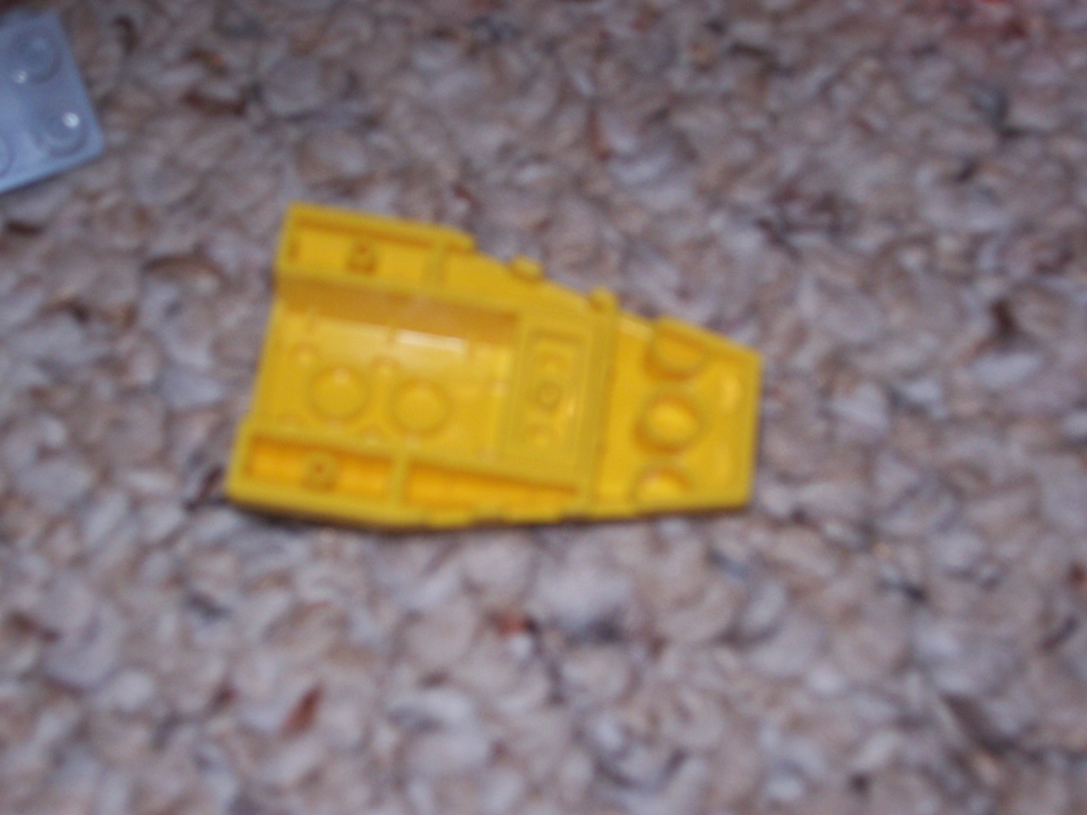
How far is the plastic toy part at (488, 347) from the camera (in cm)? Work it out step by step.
Edges: (262, 351), (757, 438)
Actual size ≈ 4.9 cm
Apparent size = √((757 - 262)² + (438 - 351)²) = 503 px
Focal length ≈ 2070 px
Distance = focal length · actual size / apparent size = 2070 · 4.9 / 503 = 20.2 cm
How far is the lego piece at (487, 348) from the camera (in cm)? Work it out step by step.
Edges: (261, 351), (756, 438)
Actual size ≈ 4.9 cm
Apparent size = √((756 - 261)² + (438 - 351)²) = 503 px
Distance = focal length · actual size / apparent size = 2070 · 4.9 / 503 = 20.2 cm
